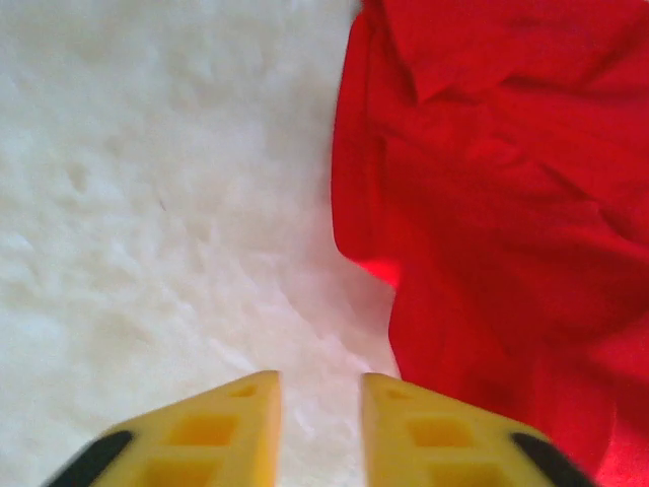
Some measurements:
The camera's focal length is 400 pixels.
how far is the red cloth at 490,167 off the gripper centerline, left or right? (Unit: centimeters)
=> Right 9.8 centimeters
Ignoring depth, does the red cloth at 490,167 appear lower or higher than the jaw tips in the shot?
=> Higher
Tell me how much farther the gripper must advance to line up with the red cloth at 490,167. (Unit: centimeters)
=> 15.8 centimeters
